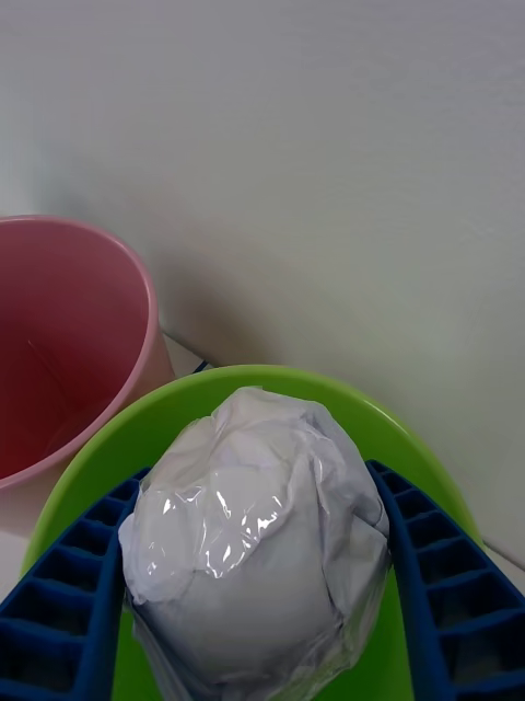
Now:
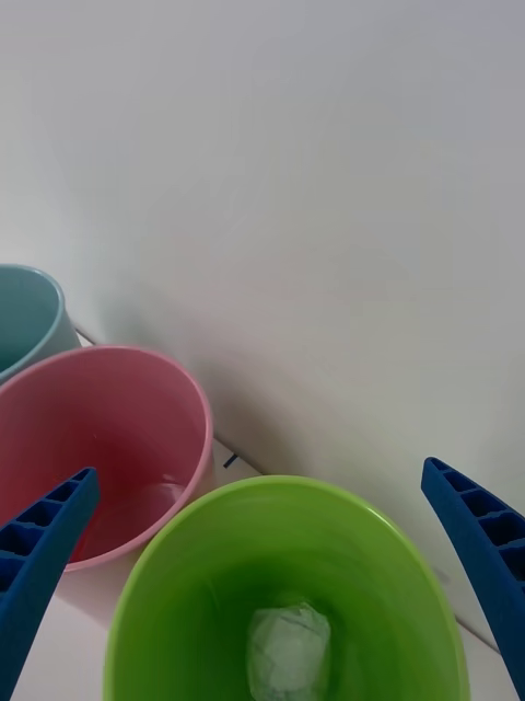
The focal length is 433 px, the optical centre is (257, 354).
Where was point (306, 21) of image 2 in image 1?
out of view
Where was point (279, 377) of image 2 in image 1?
[246, 255]
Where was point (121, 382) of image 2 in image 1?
[46, 269]
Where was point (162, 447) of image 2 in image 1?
[112, 351]
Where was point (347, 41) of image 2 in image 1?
out of view
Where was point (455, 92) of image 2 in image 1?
out of view
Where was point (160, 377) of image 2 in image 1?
[92, 257]
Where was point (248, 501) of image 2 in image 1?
[209, 397]
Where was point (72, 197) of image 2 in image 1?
out of view
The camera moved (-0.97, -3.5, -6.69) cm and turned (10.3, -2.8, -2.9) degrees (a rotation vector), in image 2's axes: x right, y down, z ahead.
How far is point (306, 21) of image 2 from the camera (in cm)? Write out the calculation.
Match in image 1: out of view, so can't triangulate
Depth by eye ≈ 20.8 cm
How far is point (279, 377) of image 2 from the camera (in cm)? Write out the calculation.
Match in image 1: (246, 255)
Lens distortion: small
Corrected for the turn = (246, 255) rotated by (-10.3, 2.8, 2.9) degrees = (270, 335)
Disparity in y = 335 − 377 = -42 px
Pixels from centre = 335 − 354 = -19 px
Depth = (focal length × move down − pixels from centre × move ahead) ÷ disparity = (433 × (-3.5) − (-19) × (-6.69)) ÷ (-42) = (-1515.5 − 127.11) ÷ (-42) = -1642.61 ÷ (-42) = 39.1 cm
